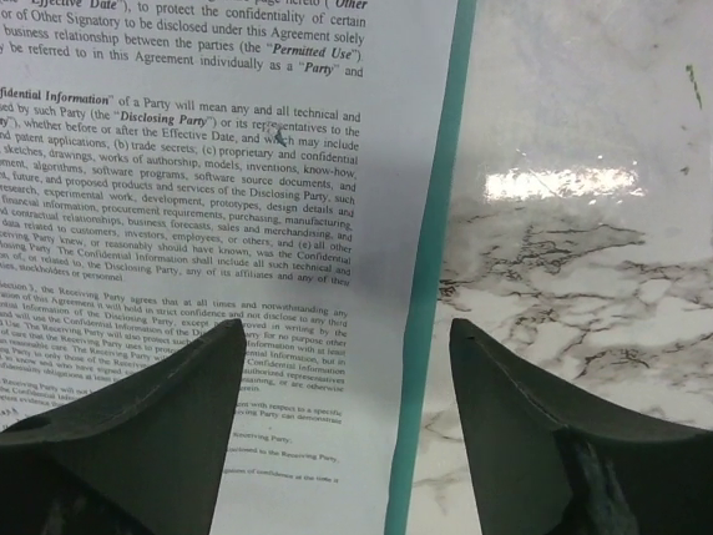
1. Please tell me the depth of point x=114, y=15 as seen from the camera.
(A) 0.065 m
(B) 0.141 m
(B)
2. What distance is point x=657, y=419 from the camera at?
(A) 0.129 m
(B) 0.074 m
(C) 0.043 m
(B)
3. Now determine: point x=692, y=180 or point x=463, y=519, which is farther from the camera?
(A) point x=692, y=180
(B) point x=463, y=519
(B)
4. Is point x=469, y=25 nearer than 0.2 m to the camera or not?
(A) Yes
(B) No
(A)
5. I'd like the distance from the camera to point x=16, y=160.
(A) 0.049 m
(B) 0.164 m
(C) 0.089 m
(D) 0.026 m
(B)
